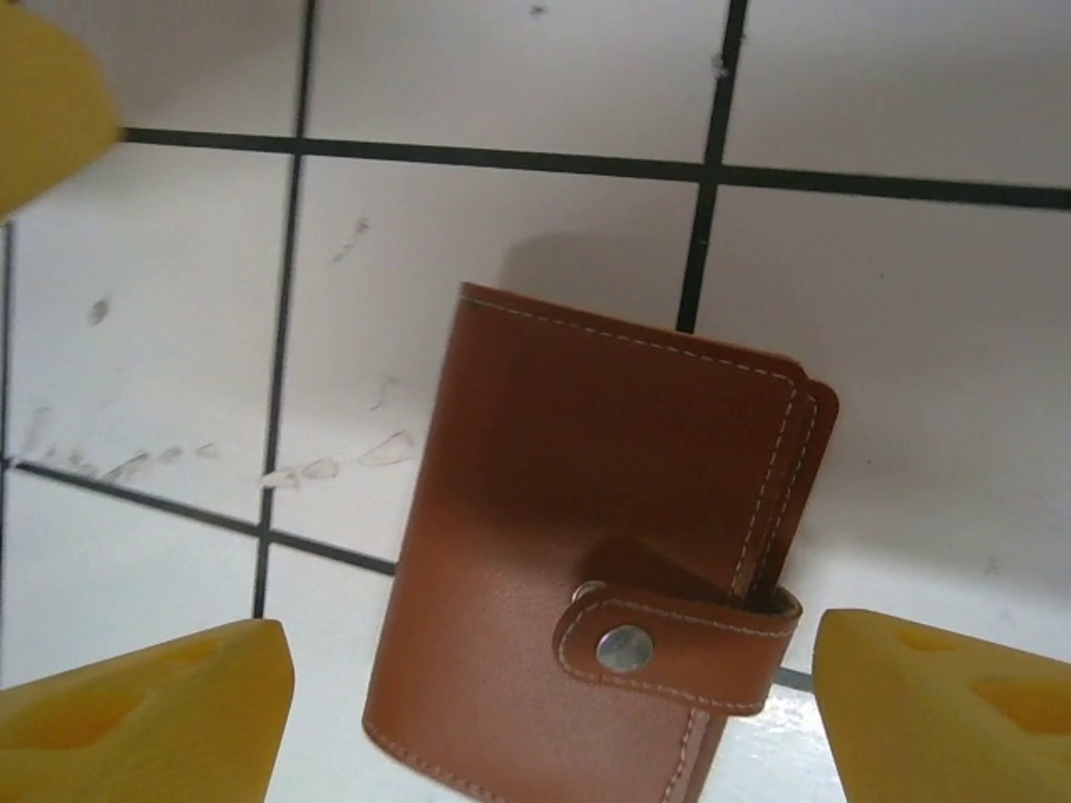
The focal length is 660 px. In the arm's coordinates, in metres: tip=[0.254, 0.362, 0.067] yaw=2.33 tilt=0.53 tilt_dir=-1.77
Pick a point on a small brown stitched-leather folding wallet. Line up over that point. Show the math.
Small brown stitched-leather folding wallet: at (589, 609)
Spot straight below the gripper: (593, 597)
Offset right in the picture ≈ 0.000 m
Offset up in the picture ≈ -0.001 m
Picture right, in the arm's axes = (cos(yaw), sin(yaw)) = (cos(2.33), sin(2.33)) = (-0.688, 0.725)
Picture up, in the arm's axes = (-sin(yaw), cos(yaw)) = (-0.725, -0.688)
Move = offset right · picture right + offset up · picture up = 0.000 · (-0.688, 0.725) + (-0.001) · (-0.725, -0.688) = (0.001, 0.001) m
Target = tip + move = (0.254, 0.362) + (0.001, 0.001) = (0.255, 0.363) m
Distance to move = √(0.001² + 0.001²) = 0.001 m
Already lined up (within 0.02 m)? 0.001 < 0.02, so yes
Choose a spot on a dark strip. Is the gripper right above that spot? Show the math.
Dark strip: at (976, 193)
Spot straight below the gripper: (593, 597)
Offset right in the picture ≈ 0.066 m
Offset up in the picture ≈ 0.071 m
Picture right, in the arm's axes = (cos(yaw), sin(yaw)) = (cos(2.33), sin(2.33)) = (-0.688, 0.725)
Picture up, in the arm's axes = (-sin(yaw), cos(yaw)) = (-0.725, -0.688)
Move = offset right · picture right + offset up · picture up = 0.066 · (-0.688, 0.725) + 0.071 · (-0.725, -0.688) = (-0.097, -0.001) m
Target = tip + move = (0.254, 0.362) + (-0.097, -0.001) = (0.157, 0.361) m
Distance to move = √((-0.097)² + (-0.001)²) = 0.097 m
Lined up (within 0.02 m)? 0.097 ≥ 0.02, so no
